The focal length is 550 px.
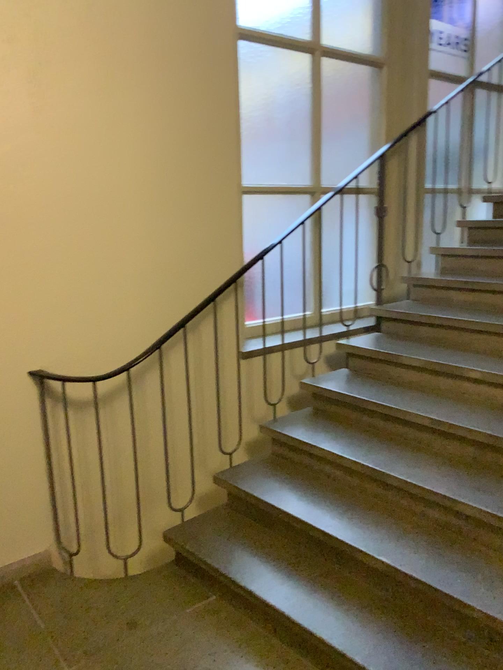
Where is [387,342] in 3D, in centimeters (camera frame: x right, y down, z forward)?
(79, 9, 319)

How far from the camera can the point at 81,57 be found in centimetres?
233

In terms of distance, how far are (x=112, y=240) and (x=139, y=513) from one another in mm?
1254

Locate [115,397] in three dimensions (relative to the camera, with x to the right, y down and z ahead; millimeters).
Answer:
(-642, 334, 2637)

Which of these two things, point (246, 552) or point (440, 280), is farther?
point (440, 280)

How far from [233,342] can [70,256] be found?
1.02 metres

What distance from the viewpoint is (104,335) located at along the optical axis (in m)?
2.57

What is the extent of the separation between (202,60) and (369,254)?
1.46m

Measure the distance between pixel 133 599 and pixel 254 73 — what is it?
279 centimetres

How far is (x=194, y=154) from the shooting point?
107 inches

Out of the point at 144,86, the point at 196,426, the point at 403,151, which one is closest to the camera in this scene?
the point at 144,86

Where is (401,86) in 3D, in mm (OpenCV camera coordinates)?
(1030, -1654, 3799)

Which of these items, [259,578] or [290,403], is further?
[290,403]

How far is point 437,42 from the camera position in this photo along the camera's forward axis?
4.11 metres

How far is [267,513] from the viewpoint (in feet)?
8.00

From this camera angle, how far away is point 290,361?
3322mm

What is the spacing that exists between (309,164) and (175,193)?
114 centimetres

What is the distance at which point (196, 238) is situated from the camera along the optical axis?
2.81 metres

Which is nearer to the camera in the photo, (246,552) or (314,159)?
(246,552)

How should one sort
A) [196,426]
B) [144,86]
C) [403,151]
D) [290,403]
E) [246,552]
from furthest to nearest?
[403,151] > [290,403] > [196,426] > [144,86] > [246,552]

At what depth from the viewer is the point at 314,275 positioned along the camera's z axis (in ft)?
10.8

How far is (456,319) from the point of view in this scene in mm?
3164

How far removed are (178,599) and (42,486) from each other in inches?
30.5
